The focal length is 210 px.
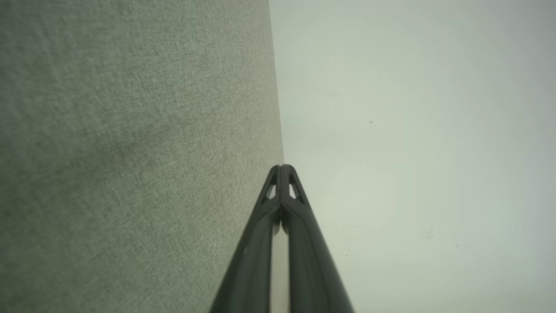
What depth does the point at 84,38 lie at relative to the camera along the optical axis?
0.283ft
